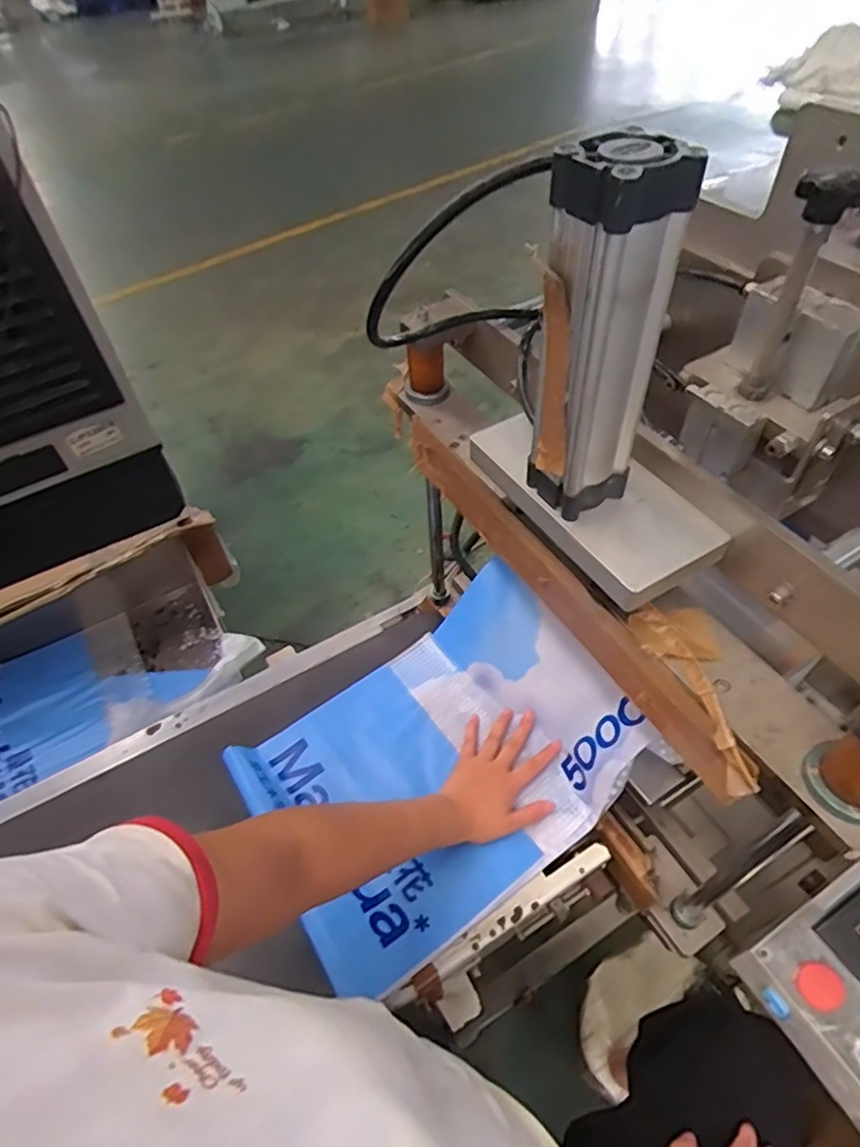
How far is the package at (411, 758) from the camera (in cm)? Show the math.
Edge pixels: (304, 929), (622, 690)
Real size ~ 44.5 cm
Size in the image = sqrt((622 - 304)**2 + (929 - 690)**2) = 398 px
Focal length ~ 620 px
Depth = focal length * real size / size in the image = 620 * 44.5 / 398 = 69.3 cm
